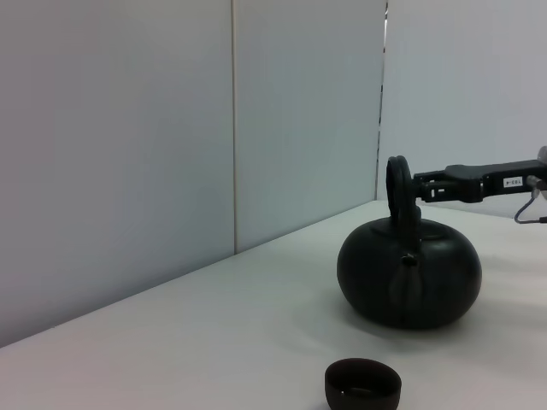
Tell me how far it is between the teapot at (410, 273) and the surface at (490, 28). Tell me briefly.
distance from the teapot at (410, 273) to the surface at (490, 28) is roughly 56.7 cm
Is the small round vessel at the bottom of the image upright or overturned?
The small round vessel is upright.
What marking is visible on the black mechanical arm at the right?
The arm bears a small white label with dark characters.
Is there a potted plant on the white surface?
No, there is no potted plant on the white surface.
